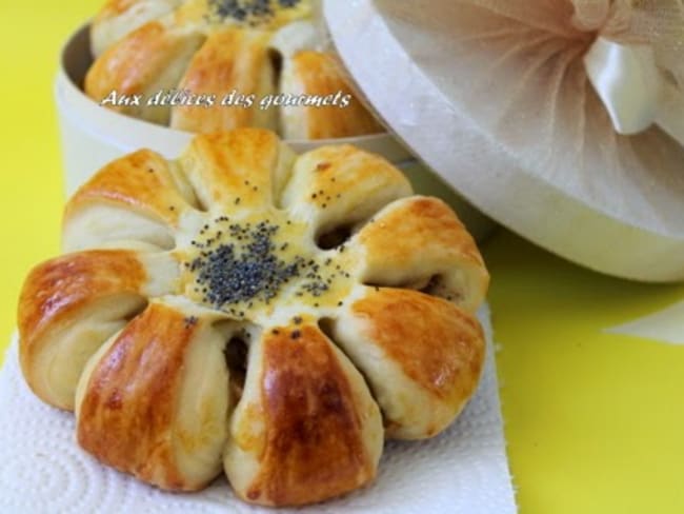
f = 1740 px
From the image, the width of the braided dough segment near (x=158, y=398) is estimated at 4 centimetres.
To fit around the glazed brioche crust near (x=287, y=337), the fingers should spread 12 centimetres.
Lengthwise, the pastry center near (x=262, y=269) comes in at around 4 centimetres.
